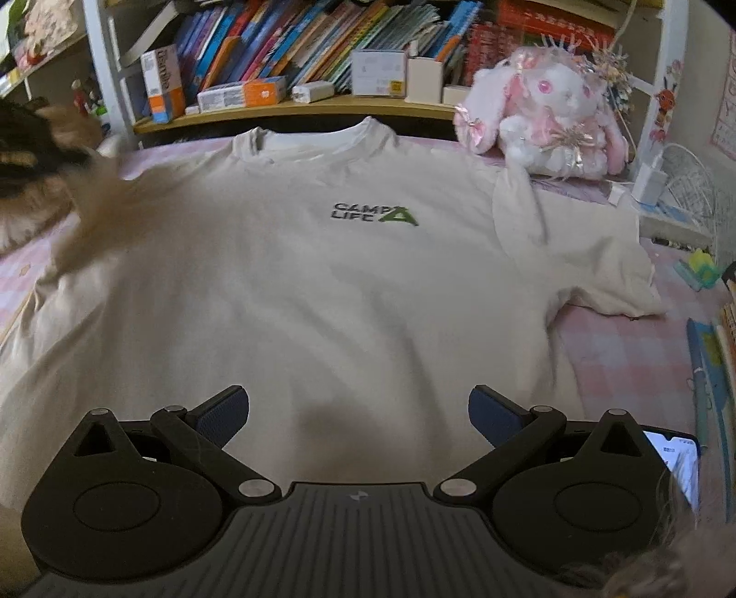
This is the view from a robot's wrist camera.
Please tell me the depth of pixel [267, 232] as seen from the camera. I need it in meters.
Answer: It's 0.286 meters away.
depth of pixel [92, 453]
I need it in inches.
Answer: Estimated at 2.4 inches.
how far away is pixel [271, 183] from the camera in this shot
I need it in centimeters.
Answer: About 34.7 centimeters.
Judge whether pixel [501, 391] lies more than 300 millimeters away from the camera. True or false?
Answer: False.
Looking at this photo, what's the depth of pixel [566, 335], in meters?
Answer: 0.209 meters.
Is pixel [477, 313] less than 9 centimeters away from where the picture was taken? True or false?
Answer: False.
